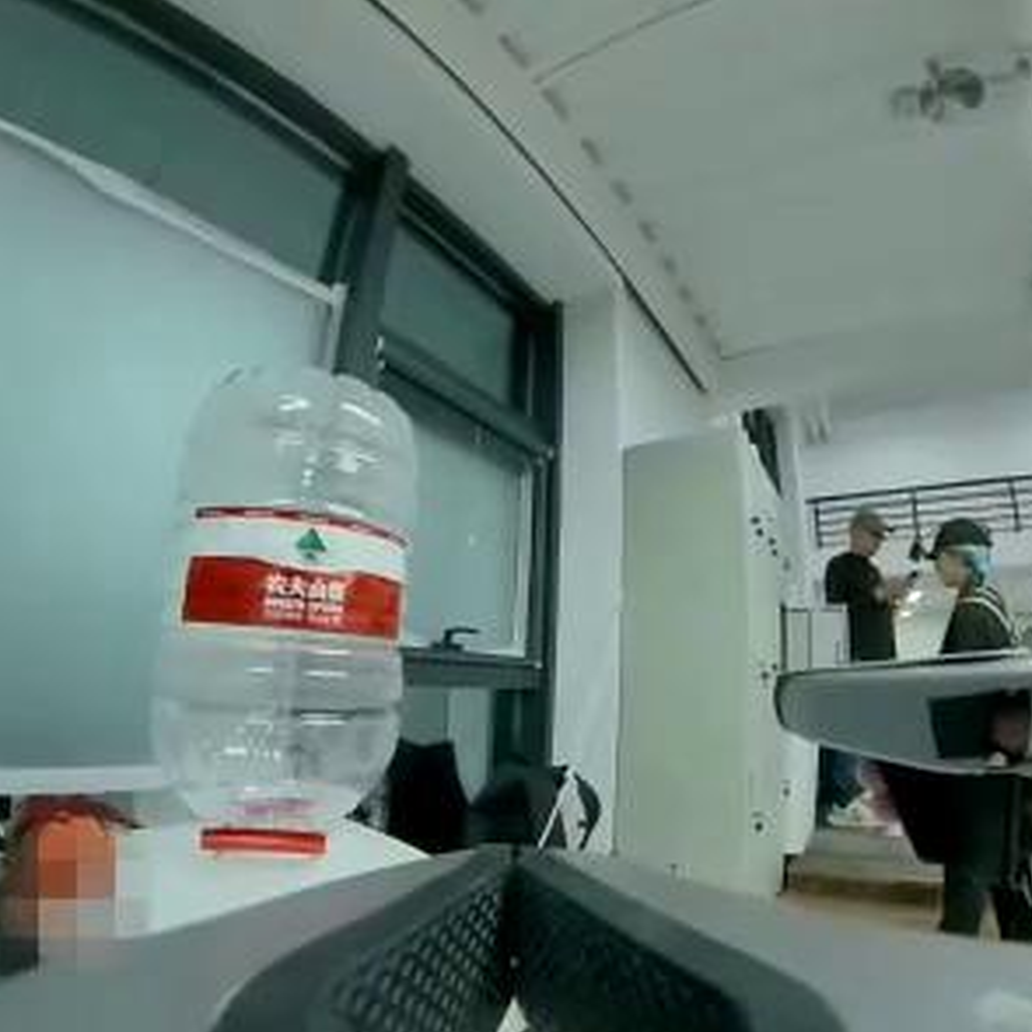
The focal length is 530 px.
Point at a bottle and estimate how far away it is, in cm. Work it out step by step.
Position in the image: (299, 484)
Endpoints: (172, 605), (399, 620)
Apparent span = √((399 − 172)² + (620 − 605)²) = 227 px
Real span ≈ 19.5 cm
Depth = focal length × real span ÷ apparent span = 530 × 19.5 ÷ 227 = 45.5 cm
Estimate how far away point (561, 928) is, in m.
0.085
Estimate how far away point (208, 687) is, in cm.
39.2
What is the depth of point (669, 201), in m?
1.729
